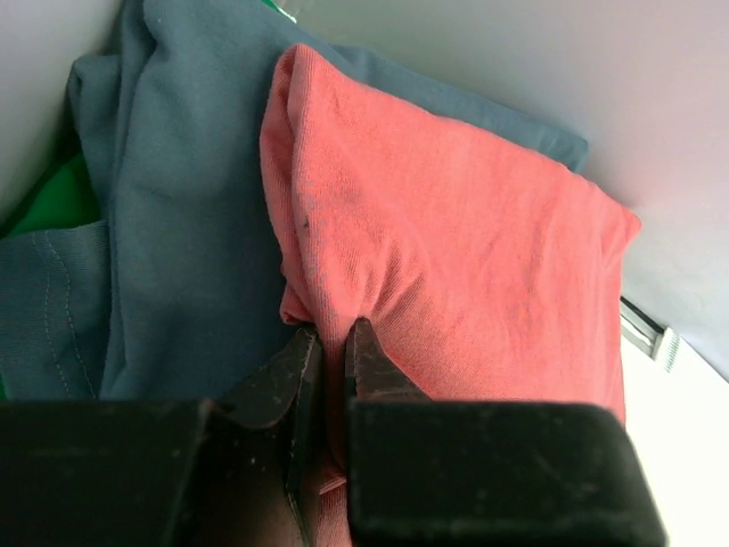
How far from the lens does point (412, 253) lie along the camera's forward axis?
14.9 cm

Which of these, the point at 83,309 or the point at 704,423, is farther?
the point at 704,423

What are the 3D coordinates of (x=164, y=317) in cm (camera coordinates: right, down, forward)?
(-5.8, 1.2, 13.4)

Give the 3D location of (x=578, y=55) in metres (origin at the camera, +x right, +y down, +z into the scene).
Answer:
(0.099, -0.099, 0.197)

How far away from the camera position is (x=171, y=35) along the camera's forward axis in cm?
12.8

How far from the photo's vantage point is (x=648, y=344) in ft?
1.349

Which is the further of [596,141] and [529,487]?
[596,141]

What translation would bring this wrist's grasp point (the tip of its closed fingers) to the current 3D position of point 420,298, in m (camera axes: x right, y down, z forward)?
(0.027, -0.010, 0.001)

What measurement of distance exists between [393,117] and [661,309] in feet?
1.155

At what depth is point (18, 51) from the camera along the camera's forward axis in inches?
4.20

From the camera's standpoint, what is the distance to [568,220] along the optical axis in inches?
8.30

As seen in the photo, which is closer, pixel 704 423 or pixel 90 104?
pixel 90 104

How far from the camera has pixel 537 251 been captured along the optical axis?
19.6cm

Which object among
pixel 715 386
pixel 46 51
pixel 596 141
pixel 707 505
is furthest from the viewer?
pixel 715 386

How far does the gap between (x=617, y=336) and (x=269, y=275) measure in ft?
0.681

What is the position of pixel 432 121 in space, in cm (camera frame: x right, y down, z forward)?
(3.0, -6.1, 17.3)

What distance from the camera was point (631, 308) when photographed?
398 millimetres

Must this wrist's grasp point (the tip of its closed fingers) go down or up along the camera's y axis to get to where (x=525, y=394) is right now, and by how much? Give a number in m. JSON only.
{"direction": "down", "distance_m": 0.030}

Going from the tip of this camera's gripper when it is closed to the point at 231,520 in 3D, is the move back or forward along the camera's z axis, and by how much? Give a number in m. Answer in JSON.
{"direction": "back", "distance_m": 0.093}

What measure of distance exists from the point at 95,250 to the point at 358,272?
81 millimetres

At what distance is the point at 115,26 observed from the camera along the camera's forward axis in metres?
0.137

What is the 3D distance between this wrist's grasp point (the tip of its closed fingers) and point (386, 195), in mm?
47

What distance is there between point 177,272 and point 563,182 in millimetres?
177

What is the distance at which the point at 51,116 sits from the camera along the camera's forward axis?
13.5 centimetres

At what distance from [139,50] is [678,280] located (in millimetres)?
379

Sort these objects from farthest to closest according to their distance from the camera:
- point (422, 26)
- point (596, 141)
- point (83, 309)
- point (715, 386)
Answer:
point (715, 386) → point (596, 141) → point (422, 26) → point (83, 309)

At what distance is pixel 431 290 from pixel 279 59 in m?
0.090
